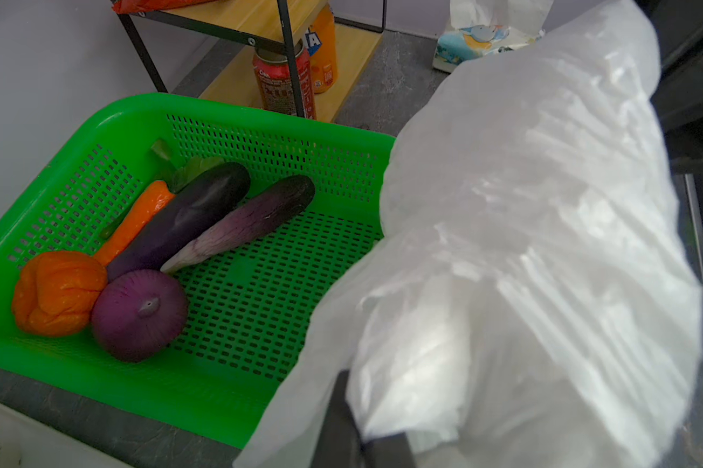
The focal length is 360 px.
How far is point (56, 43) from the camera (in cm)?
42.6
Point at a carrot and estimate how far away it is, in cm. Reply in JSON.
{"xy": [156, 196], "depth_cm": 39.7}
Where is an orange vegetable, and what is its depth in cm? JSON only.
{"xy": [62, 281], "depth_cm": 30.2}
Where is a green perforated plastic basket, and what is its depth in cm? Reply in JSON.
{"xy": [256, 324], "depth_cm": 35.8}
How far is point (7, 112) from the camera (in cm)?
39.6
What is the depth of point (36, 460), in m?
0.303
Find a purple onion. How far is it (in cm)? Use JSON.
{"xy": [138, 319], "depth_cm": 30.7}
